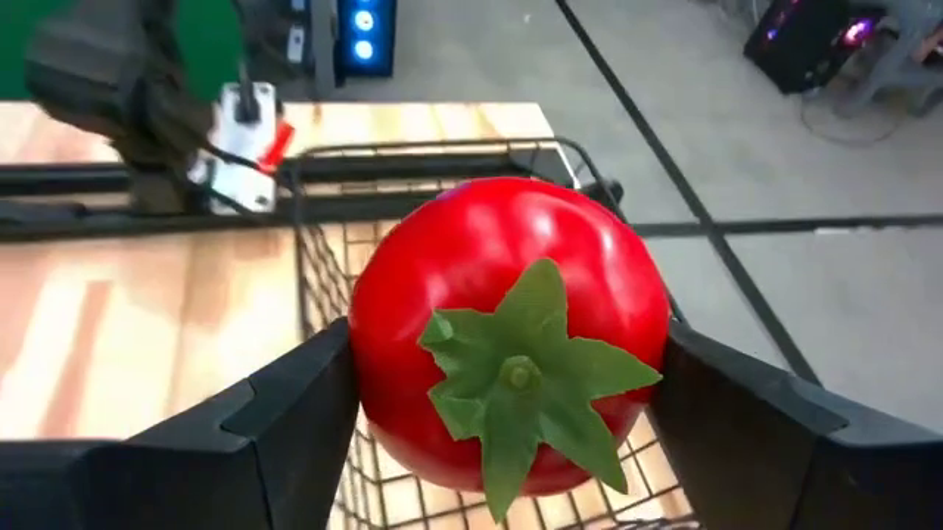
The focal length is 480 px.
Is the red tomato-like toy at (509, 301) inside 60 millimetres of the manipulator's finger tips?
yep
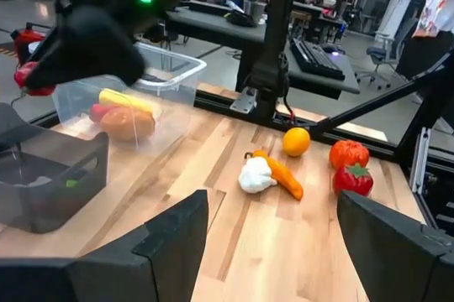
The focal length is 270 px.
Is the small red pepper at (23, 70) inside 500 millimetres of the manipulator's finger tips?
yep
